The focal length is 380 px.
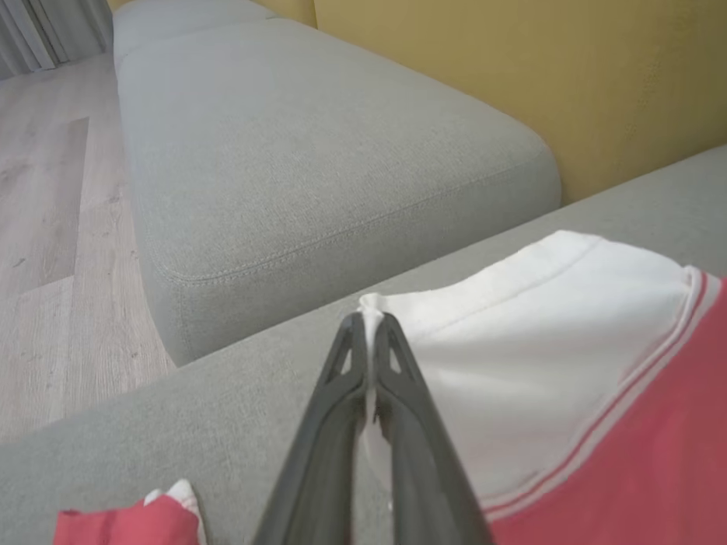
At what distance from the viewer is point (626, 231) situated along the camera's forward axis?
0.316m

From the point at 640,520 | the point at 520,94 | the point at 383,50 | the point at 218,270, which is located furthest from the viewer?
the point at 383,50

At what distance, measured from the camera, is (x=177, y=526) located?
6.10 inches

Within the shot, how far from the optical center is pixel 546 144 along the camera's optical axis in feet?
1.788

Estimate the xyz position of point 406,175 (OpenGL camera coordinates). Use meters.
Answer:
(0.051, 0.115, -0.455)

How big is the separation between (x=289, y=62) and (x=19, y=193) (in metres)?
1.140

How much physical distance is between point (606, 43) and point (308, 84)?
1.434 ft

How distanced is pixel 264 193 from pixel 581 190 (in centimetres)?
46.1

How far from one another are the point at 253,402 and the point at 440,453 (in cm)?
19.5

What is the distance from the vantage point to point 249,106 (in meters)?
0.597

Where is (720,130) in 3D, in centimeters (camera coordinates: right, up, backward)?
(52.9, 21.2, -54.3)

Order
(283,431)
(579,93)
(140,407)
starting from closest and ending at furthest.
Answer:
(283,431) < (140,407) < (579,93)

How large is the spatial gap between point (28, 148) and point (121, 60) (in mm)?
823

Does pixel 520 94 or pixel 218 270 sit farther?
pixel 520 94

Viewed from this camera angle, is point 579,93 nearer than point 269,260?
No

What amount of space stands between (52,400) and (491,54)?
974 millimetres

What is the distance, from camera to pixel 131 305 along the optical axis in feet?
2.717

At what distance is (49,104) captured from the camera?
6.419 ft

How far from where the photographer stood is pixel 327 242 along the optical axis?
0.409m

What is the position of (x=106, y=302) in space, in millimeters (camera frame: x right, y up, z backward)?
(-574, -68, -842)

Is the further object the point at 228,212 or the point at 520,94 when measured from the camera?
the point at 520,94

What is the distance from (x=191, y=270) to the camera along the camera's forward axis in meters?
0.385

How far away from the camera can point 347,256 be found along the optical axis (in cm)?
41.6
